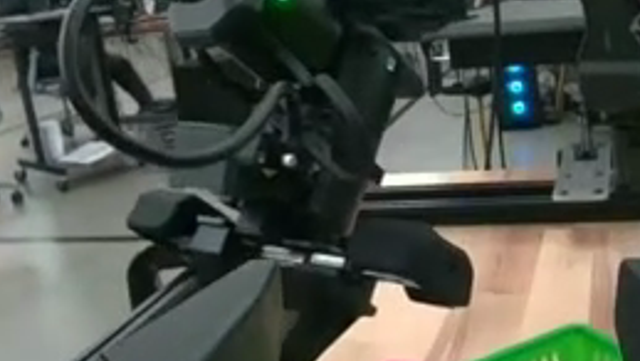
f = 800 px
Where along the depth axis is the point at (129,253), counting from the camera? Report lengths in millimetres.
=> The point at (129,253) sits about 3443mm away.
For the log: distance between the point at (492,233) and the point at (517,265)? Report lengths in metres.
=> Roughly 0.076m in a straight line.
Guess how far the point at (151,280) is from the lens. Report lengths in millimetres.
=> Looks like 699mm.
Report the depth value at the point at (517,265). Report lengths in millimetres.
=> The camera is 641mm from the point at (517,265).
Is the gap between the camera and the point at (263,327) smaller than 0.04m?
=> no
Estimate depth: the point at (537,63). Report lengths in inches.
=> About 41.6in.
